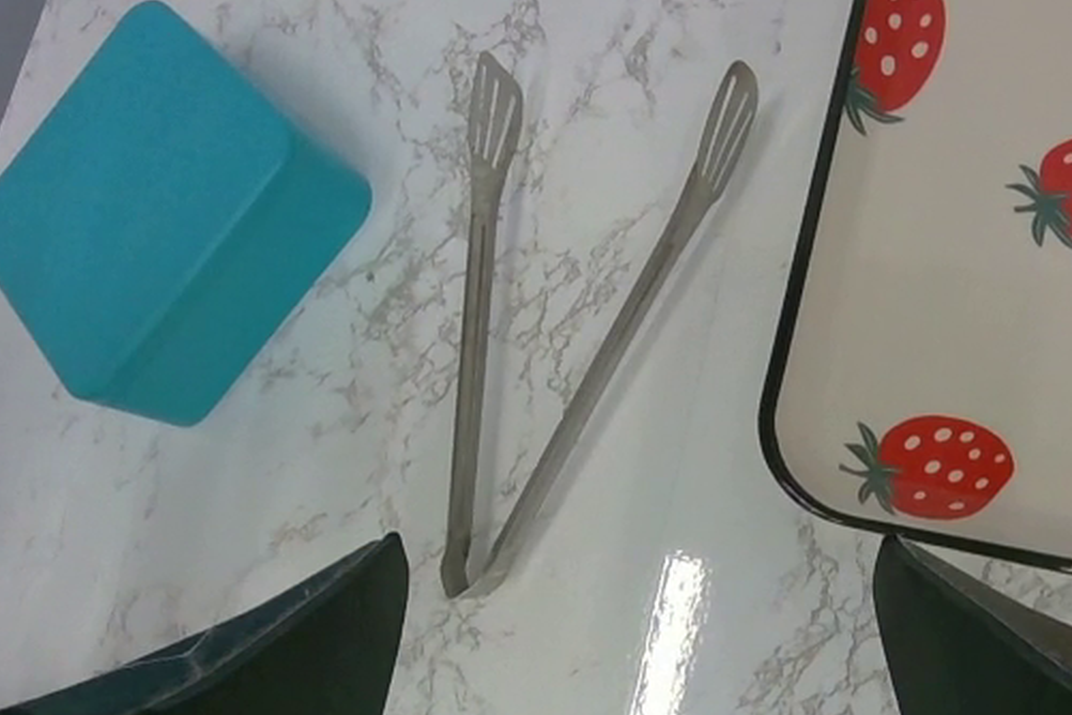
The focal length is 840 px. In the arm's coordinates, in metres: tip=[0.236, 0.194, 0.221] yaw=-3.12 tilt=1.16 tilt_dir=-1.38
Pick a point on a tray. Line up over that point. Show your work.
Tray: at (1058, 326)
Going straight down, the gripper lands at: (823, 619)
Gap right in the image ≈ 0.100 m
Gap up in the image ≈ 0.110 m
Image right, in the arm's axes = (cos(yaw), sin(yaw)) = (cos(-3.12), sin(-3.12)) = (-1.000, -0.022)
Image up, in the arm's axes = (-sin(yaw), cos(yaw)) = (0.022, -1.000)
Move = gap right × image right + gap up × image up = 0.100 × (-1.000, -0.022) + 0.110 × (0.022, -1.000) = (-0.098, -0.112) m
Goal = tip + move = (0.236, 0.194) + (-0.098, -0.112) = (0.138, 0.082) m
Length of the move = √((-0.098)² + (-0.112)²) = 0.149 m
Lined up already (within 0.02 m)? 0.149 ≥ 0.02, so no
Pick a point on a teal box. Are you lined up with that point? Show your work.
Teal box: at (167, 217)
Going straight down, the gripper lands at: (823, 619)
Gap right in the image ≈ -0.311 m
Gap up in the image ≈ 0.208 m
Image right, in the arm's axes = (cos(yaw), sin(yaw)) = (cos(-3.12), sin(-3.12)) = (-1.000, -0.022)
Image up, in the arm's axes = (-sin(yaw), cos(yaw)) = (0.022, -1.000)
Move = gap right × image right + gap up × image up = -0.311 × (-1.000, -0.022) + 0.208 × (0.022, -1.000) = (0.316, -0.201) m
Goal = tip + move = (0.236, 0.194) + (0.316, -0.201) = (0.552, -0.007) m
Length of the move = √(0.316² + (-0.201)²) = 0.375 m
Lined up (within 0.02 m)? 0.375 ≥ 0.02, so no
